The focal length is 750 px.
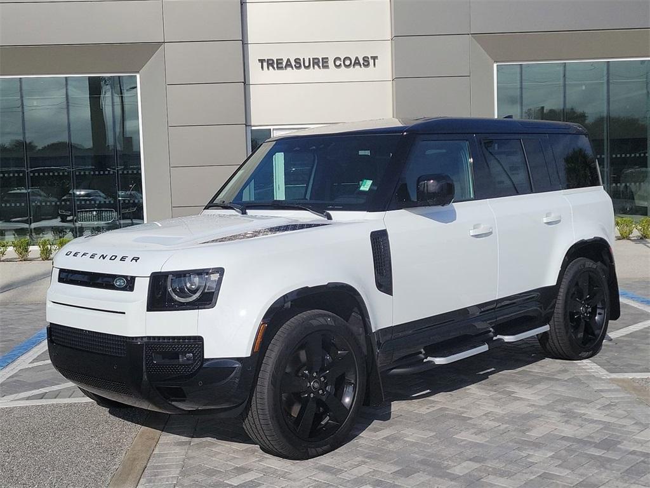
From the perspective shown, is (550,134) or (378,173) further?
(550,134)

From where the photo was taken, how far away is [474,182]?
18.5 ft

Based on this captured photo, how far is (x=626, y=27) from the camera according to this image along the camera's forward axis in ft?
55.1

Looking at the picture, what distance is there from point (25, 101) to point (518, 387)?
14523 mm

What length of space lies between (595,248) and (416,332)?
2534 millimetres

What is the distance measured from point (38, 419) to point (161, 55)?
487 inches

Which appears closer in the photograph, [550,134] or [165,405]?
[165,405]

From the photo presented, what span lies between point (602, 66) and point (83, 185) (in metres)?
12.3

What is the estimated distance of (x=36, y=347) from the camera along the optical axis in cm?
799

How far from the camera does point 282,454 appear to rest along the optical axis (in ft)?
14.1

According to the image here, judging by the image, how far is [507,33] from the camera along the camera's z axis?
1675cm

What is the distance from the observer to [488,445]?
4512 mm

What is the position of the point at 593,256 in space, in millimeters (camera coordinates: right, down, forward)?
(2422, 112, 6742)

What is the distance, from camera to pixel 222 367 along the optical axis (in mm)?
3980

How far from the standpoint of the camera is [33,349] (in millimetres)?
7906

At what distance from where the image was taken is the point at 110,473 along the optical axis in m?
4.29

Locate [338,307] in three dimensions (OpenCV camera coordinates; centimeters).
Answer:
(8, 40, 469)

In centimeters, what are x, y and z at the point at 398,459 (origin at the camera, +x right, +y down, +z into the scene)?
(43, 125, 433)

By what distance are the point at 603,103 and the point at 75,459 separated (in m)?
15.8

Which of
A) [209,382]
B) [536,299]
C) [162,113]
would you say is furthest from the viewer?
[162,113]

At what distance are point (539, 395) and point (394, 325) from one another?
144cm

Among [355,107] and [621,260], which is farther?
[355,107]

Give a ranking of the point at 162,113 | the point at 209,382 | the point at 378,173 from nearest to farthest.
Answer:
the point at 209,382 → the point at 378,173 → the point at 162,113
